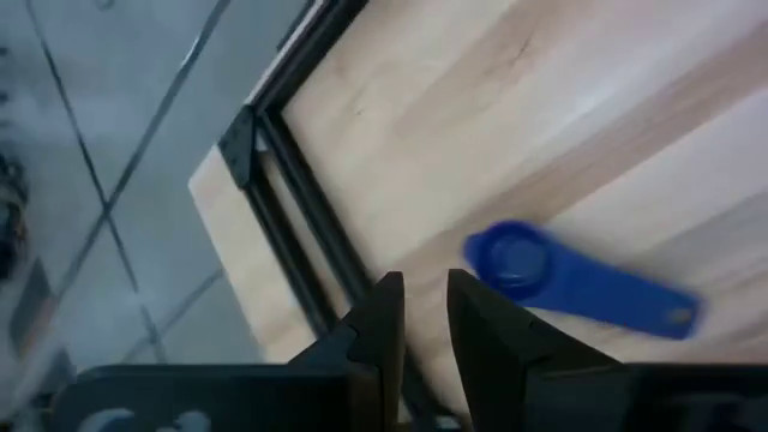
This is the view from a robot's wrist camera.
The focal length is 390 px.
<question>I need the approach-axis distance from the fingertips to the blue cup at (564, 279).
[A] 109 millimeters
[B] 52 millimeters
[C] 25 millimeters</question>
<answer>A</answer>
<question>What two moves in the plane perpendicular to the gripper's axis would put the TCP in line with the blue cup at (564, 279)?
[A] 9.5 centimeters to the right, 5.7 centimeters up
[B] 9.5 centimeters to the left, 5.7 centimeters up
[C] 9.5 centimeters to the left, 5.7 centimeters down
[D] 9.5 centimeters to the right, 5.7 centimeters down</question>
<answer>D</answer>
